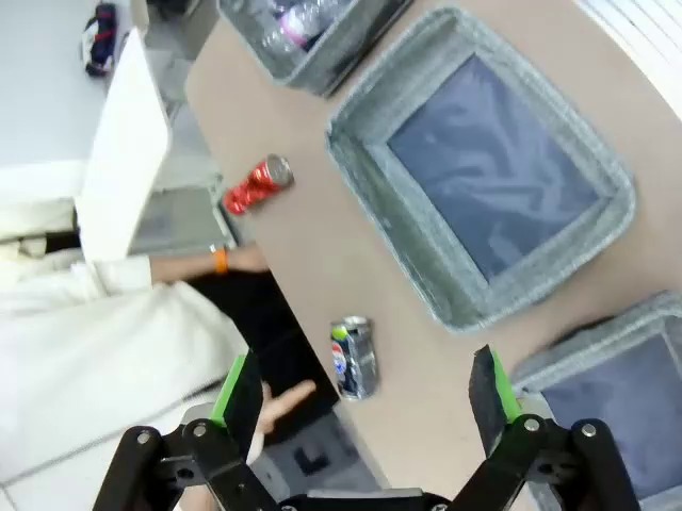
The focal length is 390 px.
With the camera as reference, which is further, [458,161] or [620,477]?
[458,161]

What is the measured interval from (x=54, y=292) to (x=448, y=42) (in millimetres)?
667

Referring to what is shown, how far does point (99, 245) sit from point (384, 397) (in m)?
1.428

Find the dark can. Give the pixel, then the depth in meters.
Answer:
(352, 358), 0.504 meters

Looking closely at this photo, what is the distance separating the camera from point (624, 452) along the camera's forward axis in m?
0.318

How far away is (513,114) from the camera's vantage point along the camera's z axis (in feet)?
1.192

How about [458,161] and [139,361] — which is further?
[139,361]

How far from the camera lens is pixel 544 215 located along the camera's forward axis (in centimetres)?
35.9

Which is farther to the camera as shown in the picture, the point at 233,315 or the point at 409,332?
the point at 233,315

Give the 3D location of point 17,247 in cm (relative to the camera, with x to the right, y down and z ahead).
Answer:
(-179.3, -7.2, 156.8)

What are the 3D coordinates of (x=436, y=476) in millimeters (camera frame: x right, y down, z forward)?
(134, 317, 497)

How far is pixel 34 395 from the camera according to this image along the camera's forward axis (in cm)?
37.7

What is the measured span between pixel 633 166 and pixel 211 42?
0.780m

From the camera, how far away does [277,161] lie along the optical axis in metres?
0.579

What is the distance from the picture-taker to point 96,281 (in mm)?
554

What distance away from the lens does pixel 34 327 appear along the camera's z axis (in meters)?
0.421

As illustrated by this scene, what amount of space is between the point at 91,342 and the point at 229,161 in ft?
1.335

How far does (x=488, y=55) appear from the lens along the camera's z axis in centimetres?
35.8
